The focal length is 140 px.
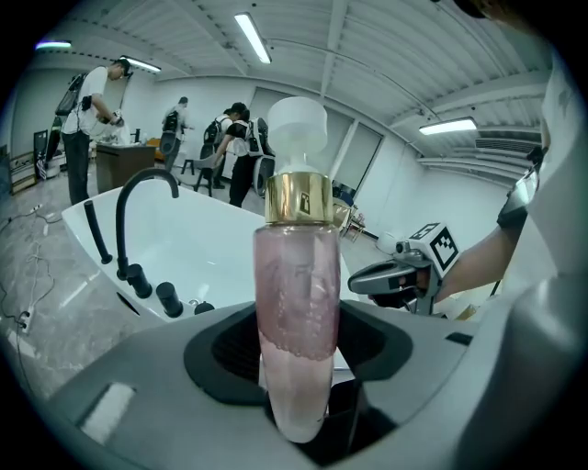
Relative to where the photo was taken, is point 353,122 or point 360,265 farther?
point 353,122

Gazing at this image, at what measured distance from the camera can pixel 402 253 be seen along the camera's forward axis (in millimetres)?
219

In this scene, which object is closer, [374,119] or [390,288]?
[390,288]

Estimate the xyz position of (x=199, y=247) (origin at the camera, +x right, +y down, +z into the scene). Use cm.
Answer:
(-69.9, 10.0, 89.3)

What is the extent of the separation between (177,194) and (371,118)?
4.147 m

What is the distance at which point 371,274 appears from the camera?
0.210m

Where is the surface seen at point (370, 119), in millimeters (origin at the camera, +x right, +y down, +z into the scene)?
(1849, -2821, 2596)

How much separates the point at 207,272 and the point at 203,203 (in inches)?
18.86

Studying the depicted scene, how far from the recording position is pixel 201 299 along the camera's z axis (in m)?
0.697

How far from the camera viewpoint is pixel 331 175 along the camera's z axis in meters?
3.336

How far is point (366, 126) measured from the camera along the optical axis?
272.6 centimetres

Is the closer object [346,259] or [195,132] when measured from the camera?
[346,259]

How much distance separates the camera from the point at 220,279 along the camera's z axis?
0.869 metres

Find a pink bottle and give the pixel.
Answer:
(298, 303)

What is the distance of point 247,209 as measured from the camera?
2.295 meters

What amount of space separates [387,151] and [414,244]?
13.177ft

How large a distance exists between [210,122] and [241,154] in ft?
10.212

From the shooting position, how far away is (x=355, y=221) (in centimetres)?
274.2
